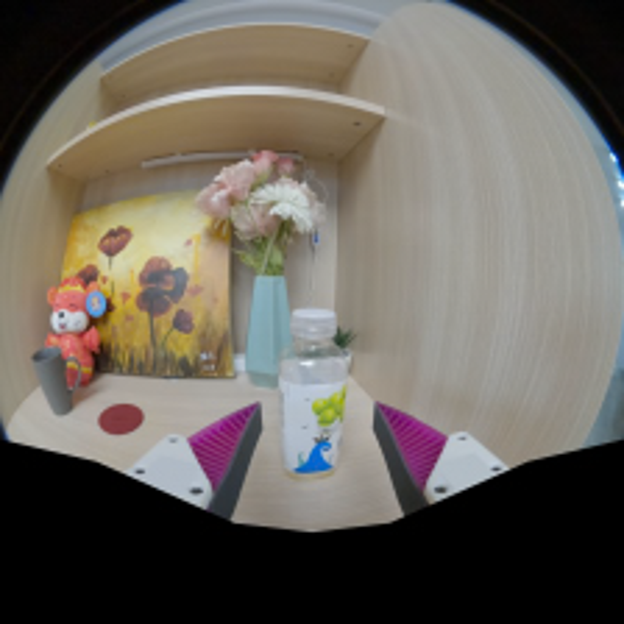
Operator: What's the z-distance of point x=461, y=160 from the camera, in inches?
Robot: Around 6.9 in.
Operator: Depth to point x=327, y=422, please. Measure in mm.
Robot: Roughly 205 mm from the viewpoint.
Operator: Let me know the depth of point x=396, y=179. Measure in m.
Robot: About 0.301 m.
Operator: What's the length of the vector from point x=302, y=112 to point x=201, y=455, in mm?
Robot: 463 mm
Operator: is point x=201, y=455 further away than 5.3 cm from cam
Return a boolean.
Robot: true
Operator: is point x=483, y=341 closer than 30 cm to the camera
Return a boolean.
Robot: true
